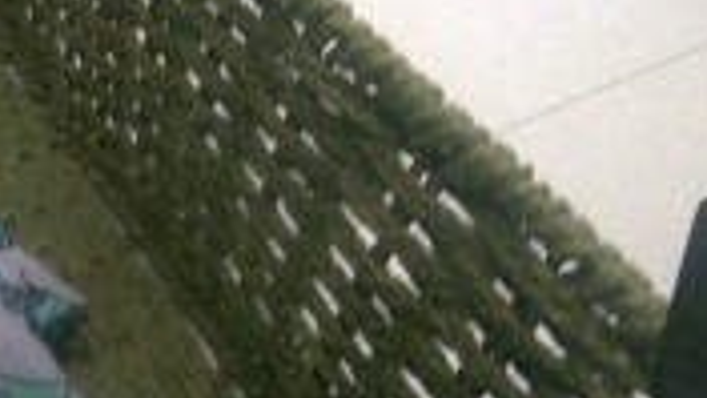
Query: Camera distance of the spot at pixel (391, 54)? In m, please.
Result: around 0.147 meters
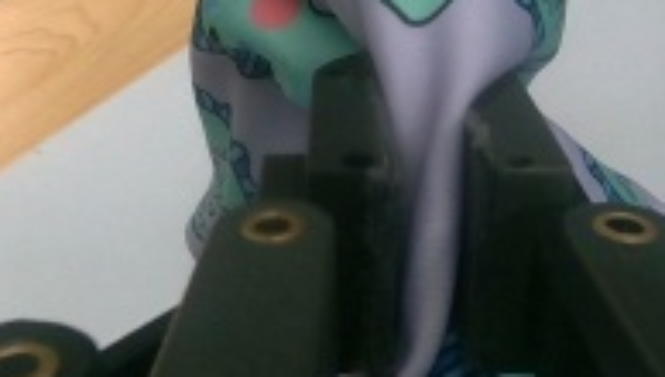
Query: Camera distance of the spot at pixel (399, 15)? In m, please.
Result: around 0.099 meters
